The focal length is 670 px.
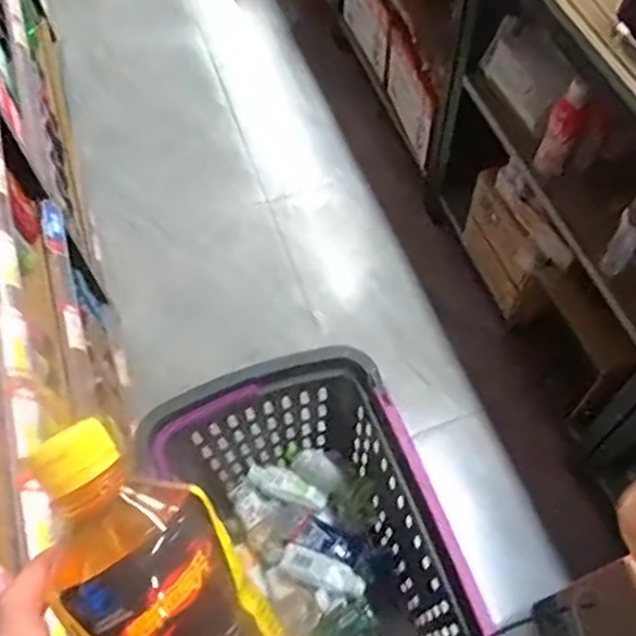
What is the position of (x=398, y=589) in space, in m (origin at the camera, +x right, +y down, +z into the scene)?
(0.155, 0.515, 1.287)

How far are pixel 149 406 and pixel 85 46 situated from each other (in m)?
1.416

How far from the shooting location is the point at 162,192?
6.510 feet

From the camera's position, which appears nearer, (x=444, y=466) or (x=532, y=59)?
(x=532, y=59)

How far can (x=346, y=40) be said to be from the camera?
2.191 metres

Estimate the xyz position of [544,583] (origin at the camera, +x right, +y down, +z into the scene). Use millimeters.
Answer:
(509, 595, 1515)

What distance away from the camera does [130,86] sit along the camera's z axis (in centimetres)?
220.1

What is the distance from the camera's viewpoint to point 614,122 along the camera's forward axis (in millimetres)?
1095

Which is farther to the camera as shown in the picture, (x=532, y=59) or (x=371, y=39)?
(x=371, y=39)

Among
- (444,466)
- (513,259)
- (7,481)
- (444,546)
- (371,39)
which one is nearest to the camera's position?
(7,481)

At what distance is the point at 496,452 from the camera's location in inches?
63.70

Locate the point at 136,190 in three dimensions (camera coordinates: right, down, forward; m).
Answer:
(-0.527, -0.372, 1.965)

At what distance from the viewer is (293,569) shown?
4.358 feet

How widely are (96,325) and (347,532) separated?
718 millimetres

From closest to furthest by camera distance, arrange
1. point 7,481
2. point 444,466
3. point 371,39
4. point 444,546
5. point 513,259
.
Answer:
point 7,481 < point 444,546 < point 513,259 < point 444,466 < point 371,39

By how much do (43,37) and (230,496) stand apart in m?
1.540

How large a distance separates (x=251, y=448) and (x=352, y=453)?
0.206m

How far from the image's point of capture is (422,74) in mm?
1654

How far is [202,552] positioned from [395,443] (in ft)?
2.830

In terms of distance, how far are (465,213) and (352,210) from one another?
337 mm

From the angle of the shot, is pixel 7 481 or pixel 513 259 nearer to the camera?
pixel 7 481

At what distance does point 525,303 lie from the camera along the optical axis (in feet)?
4.645

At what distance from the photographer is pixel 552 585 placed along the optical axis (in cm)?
151.2
